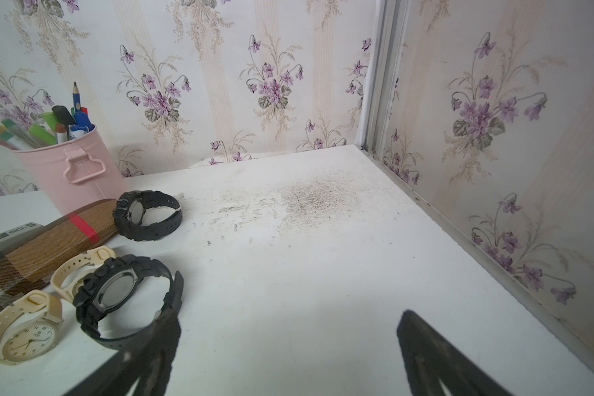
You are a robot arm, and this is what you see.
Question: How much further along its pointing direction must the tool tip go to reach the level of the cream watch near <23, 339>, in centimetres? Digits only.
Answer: 5.1

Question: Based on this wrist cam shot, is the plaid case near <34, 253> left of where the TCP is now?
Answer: Yes

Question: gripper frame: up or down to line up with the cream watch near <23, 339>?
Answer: down

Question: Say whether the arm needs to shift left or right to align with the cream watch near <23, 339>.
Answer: left

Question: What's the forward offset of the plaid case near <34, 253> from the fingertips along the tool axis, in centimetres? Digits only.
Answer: 12.8

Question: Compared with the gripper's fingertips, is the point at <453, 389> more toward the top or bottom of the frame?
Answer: Bottom

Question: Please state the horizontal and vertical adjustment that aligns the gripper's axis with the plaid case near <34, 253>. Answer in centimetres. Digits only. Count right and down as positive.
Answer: [-27.9, 7.4]

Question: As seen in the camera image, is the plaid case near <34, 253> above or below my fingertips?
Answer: Above

